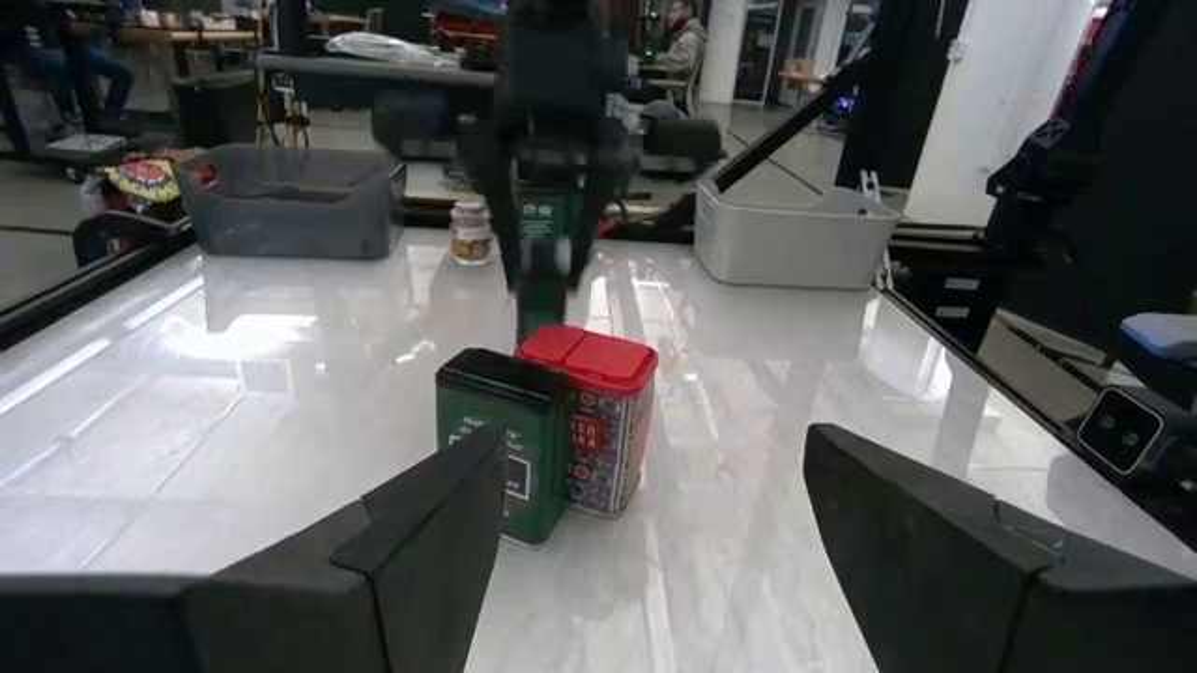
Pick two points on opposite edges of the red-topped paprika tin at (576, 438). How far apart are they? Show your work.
True size ~ 8.6 cm
Edges: (569, 501), (590, 334)
Size in pixels = sqrt((590 - 569)**2 + (501 - 334)**2) = 168 px
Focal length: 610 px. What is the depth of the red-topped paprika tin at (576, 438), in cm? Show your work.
Depth = focal length * true size / size in pixels = 610 * 8.6 / 168 = 31.2 cm
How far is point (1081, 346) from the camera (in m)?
2.832
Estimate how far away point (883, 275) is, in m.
0.676
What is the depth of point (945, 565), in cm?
6.9
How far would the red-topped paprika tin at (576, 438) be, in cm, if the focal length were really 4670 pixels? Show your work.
Depth = focal length * true size / size in pixels = 4670 * 8.6 / 168 = 239.1 cm
